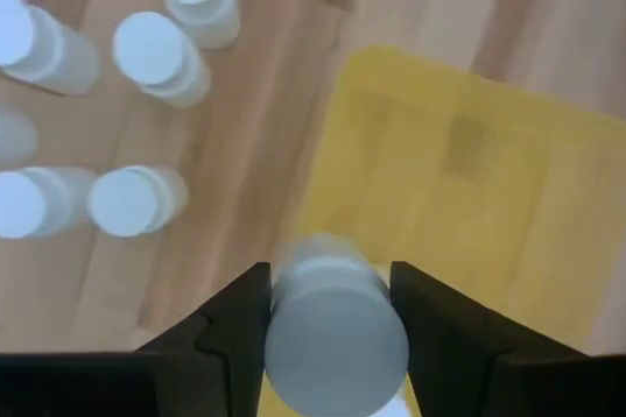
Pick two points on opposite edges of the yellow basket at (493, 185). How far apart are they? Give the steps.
Real span: about 25.0 cm
Edge pixels: (323, 131), (621, 242)
Span in pixels = sqrt((621 - 323)^2 + (242 - 131)^2) = 318 px
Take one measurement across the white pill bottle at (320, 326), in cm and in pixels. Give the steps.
Real span: about 3.1 cm
Edge pixels: (269, 326), (403, 326)
Span in pixels = 403 - 269 = 134 px
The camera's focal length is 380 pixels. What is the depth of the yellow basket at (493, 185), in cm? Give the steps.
Depth = focal length * real span / span in pixels = 380 * 25.0 / 318 = 29.9 cm
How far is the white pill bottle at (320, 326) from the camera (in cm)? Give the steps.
Depth = focal length * real span / span in pixels = 380 * 3.1 / 134 = 8.8 cm
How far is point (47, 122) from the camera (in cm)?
25.8
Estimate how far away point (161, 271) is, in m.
0.277
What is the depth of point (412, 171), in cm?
27.7
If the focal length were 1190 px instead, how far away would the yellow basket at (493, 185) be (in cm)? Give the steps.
Depth = focal length * real span / span in pixels = 1190 * 25.0 / 318 = 93.6 cm
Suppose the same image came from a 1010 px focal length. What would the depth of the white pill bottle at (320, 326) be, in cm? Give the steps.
Depth = focal length * real span / span in pixels = 1010 * 3.1 / 134 = 23.4 cm
